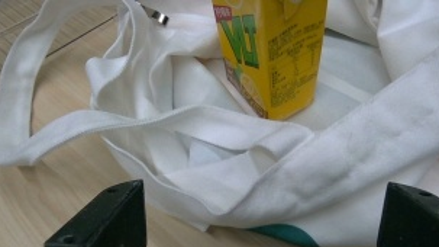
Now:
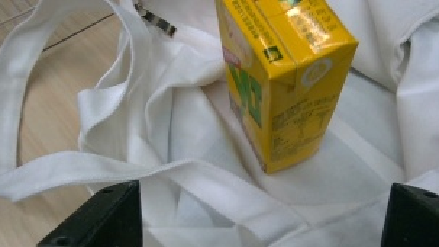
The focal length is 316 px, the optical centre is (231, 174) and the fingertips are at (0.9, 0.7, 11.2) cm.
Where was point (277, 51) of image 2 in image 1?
out of view
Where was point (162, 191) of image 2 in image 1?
[173, 144]
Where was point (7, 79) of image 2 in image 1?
[17, 78]
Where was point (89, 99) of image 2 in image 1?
[97, 66]
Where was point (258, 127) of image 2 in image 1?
[255, 69]
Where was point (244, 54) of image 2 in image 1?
out of view
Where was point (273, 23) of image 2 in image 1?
out of view
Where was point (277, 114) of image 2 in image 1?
[271, 38]
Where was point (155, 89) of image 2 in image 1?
[156, 59]
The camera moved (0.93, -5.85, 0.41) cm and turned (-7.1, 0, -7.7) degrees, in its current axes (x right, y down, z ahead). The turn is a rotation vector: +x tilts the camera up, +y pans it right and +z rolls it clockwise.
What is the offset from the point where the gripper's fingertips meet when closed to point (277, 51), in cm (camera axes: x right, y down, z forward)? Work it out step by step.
In image 1: out of view, so can't triangulate
Depth ≈ 12.6 cm
Right of the camera = (x − centre x) × depth / focal length = (277 − 231) × 12.6 / 316 = 1.8 cm
Down from the camera = (y − centre y) × depth / focal length = (51 − 174) × 12.6 / 316 = -4.9 cm
Offset = (right, down, depth) − fingertips = (1.8, -4.9, 12.6) − (0.9, 0.7, 11.2) = (0.9, -5.6, 1.4) cm
Is that point where the fingertips would close? no
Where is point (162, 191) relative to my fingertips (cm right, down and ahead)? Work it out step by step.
In image 1: (173, 144)
Lens distortion: small
With the camera's turn undone = (173, 144) rotated by (7.1, 0, 7.7) degrees = (179, 96)
Parallax in y = 96 − 191 = -95 px
Pixels from centre = 96 − 174 = -78 px
Depth = (focal length × move down − pixels from centre × move ahead) / parallax = (316 × (-5.85) − (-78) × 0.41) / (-95) = (-1848.6 − (-31.98)) / (-95) = -1816.62 / (-95) = 19.1 cm
Right of the camera = (x − centre x) × depth / focal length = (162 − 231) × 19.1 / 316 = -4.2 cm
Down from the camera = (y − centre y) × depth / focal length = (191 − 174) × 19.1 / 316 = 1.0 cm
Offset = (right, down, depth) − fingertips = (-4.2, 1.0, 19.1) − (0.9, 0.7, 11.2) = (-5.1, 0.3, 7.9) cm
Is that point where the fingertips would close? no
